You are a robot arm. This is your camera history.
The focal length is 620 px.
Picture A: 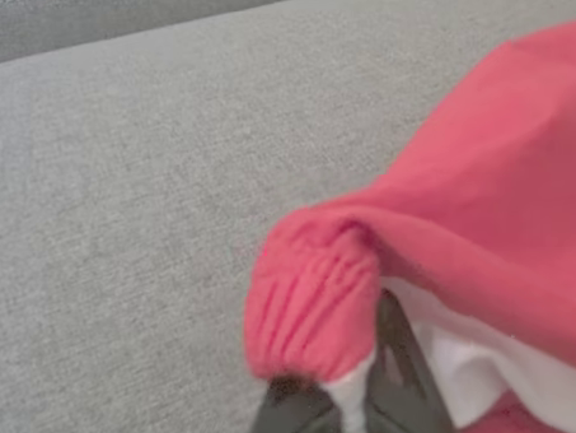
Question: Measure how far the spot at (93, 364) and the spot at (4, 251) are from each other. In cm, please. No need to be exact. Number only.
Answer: 6

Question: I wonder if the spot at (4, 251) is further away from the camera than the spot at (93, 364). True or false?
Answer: True

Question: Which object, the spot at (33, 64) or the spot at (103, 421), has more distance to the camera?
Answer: spot at (33, 64)

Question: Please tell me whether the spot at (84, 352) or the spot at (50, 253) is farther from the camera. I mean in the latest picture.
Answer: spot at (50, 253)

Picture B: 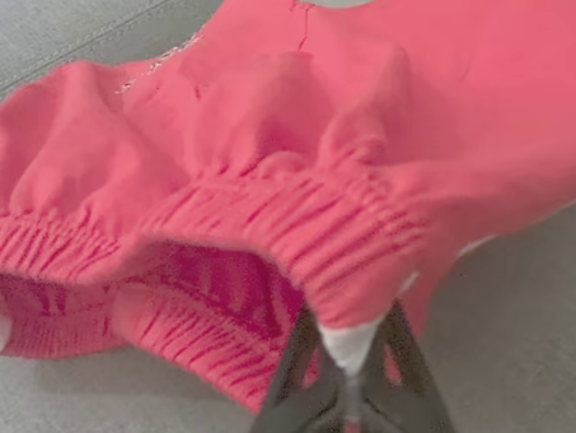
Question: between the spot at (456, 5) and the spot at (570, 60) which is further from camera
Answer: spot at (456, 5)

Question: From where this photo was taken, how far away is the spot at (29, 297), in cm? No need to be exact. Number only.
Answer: 21

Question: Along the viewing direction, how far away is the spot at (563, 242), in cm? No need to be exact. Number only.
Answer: 20

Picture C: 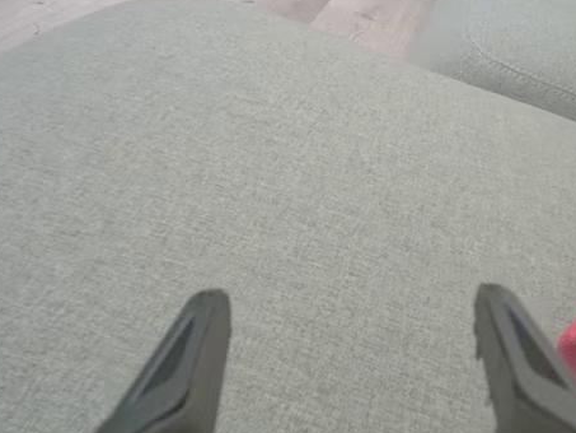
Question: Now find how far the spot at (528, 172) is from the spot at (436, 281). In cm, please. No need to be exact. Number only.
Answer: 13

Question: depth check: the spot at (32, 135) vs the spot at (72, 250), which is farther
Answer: spot at (32, 135)

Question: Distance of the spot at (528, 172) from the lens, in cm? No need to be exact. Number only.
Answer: 34

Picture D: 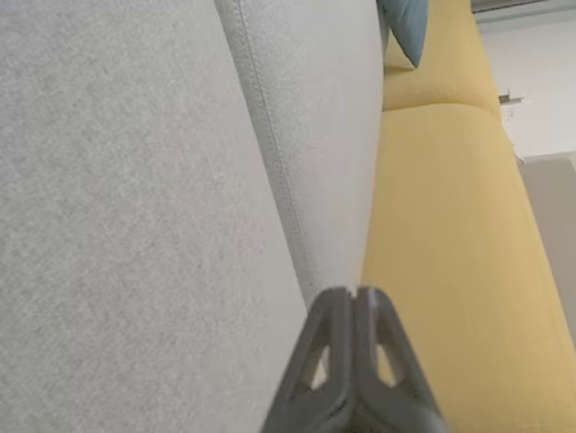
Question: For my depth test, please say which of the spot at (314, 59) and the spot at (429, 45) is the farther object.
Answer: spot at (429, 45)

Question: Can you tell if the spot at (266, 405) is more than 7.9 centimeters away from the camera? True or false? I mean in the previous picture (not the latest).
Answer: True

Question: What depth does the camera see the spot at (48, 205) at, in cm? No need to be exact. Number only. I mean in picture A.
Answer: 23

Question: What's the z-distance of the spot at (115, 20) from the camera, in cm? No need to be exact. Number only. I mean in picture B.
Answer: 49

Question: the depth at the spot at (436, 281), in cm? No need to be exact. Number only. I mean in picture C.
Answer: 25

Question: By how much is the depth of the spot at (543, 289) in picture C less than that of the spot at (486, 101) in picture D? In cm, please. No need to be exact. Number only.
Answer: 149

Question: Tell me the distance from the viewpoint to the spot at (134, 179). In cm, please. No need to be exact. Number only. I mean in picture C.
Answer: 27

